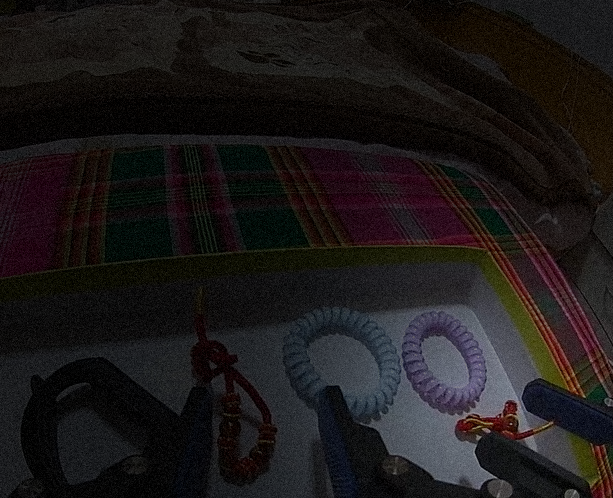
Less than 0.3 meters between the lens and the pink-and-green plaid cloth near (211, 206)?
yes
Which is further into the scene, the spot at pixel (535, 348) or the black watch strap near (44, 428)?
the spot at pixel (535, 348)
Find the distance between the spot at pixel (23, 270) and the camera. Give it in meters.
approximately 0.143 meters
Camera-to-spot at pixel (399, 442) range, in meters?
approximately 0.133 meters
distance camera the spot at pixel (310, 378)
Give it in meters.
approximately 0.137 meters
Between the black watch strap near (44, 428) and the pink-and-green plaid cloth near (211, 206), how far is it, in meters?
approximately 0.151 meters
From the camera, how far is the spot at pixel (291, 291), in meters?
approximately 0.163 meters
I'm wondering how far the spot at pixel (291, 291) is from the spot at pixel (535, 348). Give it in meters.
approximately 0.137 meters
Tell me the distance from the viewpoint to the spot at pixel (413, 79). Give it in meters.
approximately 0.922 meters
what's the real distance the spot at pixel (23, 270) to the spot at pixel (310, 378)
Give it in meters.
approximately 0.154 meters
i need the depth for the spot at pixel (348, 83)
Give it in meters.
approximately 0.620 meters
